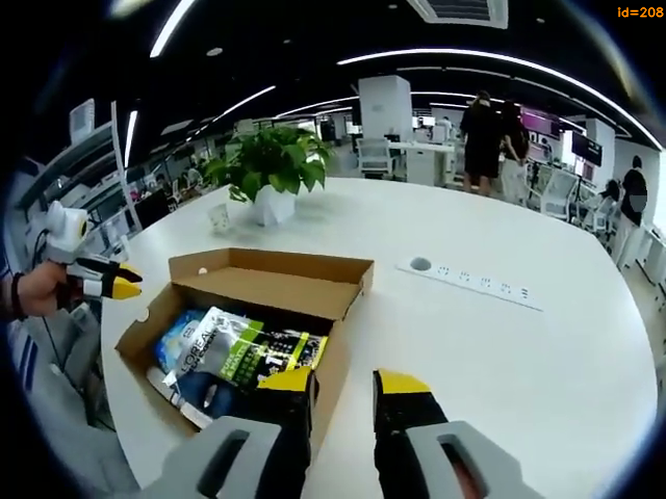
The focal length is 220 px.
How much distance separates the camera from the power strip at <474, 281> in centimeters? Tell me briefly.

Looks like 34.3 centimeters.

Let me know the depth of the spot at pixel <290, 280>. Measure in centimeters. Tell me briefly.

The spot at pixel <290, 280> sits about 34.6 centimeters away.

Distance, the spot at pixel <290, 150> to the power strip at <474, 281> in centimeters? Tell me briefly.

The distance is about 49.2 centimeters.

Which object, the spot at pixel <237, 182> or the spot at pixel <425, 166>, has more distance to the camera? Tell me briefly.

That's the spot at pixel <425, 166>.

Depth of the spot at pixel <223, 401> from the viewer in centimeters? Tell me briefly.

Roughly 14.8 centimeters.

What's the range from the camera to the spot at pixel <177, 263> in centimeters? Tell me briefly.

29.1 centimeters or so.

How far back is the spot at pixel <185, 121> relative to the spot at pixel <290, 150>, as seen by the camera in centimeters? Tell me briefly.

by 306.4 centimeters

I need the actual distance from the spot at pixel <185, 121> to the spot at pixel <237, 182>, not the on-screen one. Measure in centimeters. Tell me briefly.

Looks like 588.0 centimeters.

